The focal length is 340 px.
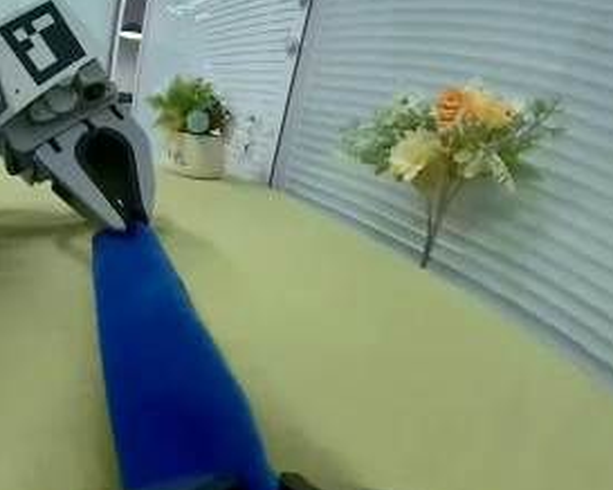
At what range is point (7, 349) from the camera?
0.427ft

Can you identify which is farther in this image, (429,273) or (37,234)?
(429,273)

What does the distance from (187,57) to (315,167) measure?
0.702 meters

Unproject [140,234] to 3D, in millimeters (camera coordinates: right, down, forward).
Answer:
(-133, -12, 256)

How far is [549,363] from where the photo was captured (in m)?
0.288

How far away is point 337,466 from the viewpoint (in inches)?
5.17

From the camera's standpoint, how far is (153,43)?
1.224 m

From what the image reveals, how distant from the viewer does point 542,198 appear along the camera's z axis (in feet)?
1.201

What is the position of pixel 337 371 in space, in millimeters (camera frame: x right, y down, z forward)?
(21, 76, 197)

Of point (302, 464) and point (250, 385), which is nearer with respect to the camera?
point (302, 464)

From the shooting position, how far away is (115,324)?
150mm

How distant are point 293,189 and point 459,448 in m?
0.558

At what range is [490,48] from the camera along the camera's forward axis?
1.300ft

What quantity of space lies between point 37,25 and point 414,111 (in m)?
0.390

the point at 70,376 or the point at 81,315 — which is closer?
the point at 70,376

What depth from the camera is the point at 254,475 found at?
0.097 metres

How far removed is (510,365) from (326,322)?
0.169 metres

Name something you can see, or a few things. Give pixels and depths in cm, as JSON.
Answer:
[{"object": "towel", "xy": [160, 363], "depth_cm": 13.0}]
